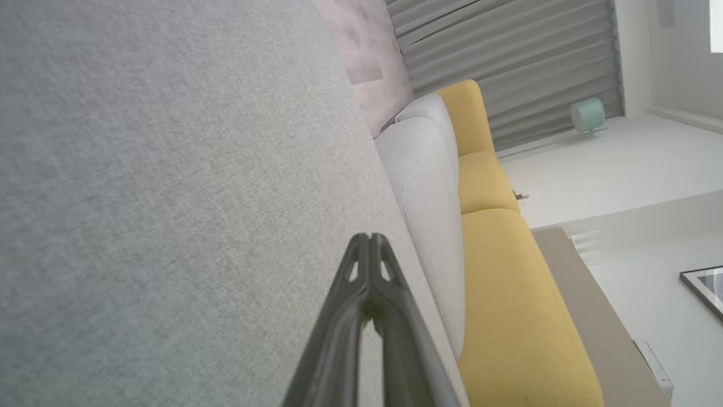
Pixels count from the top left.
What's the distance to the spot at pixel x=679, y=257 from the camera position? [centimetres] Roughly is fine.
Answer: roughly 154 cm
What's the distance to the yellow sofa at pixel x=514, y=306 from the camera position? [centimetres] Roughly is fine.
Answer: roughly 96 cm
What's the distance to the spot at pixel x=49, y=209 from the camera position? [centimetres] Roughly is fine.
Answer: roughly 10 cm
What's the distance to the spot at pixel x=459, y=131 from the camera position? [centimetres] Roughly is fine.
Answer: roughly 272 cm
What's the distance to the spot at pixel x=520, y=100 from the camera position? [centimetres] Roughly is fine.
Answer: roughly 332 cm
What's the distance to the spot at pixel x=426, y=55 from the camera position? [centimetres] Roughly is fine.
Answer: roughly 339 cm
